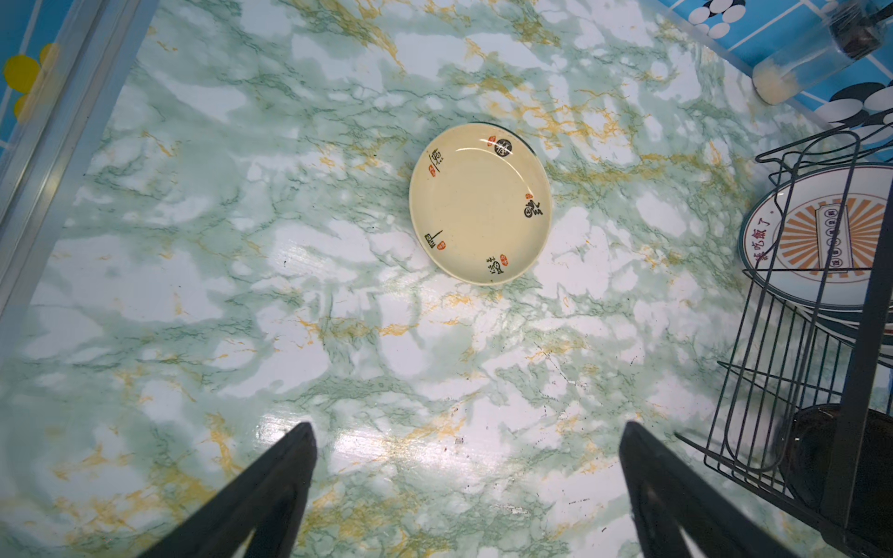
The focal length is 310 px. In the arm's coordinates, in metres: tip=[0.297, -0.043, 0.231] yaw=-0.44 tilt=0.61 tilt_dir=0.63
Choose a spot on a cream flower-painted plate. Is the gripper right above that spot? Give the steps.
Cream flower-painted plate: pixel (479, 187)
Spot straight below the gripper: (389, 331)
Gap right in the image ≈ 0.090 m
Gap up in the image ≈ 0.137 m
Image right, in the arm's axes = (cos(yaw), sin(yaw)) = (cos(-0.44), sin(-0.44)) = (0.905, -0.426)
Image up, in the arm's axes = (-sin(yaw), cos(yaw)) = (0.426, 0.905)
Move = gap right × image right + gap up × image up = 0.090 × (0.905, -0.426) + 0.137 × (0.426, 0.905) = (0.140, 0.086) m
Target = tip + move = (0.297, -0.043) + (0.140, 0.086) = (0.437, 0.043) m
Length of the move = √(0.140² + 0.086²) = 0.164 m
Lined up (within 0.02 m)? 0.164 ≥ 0.02, so no
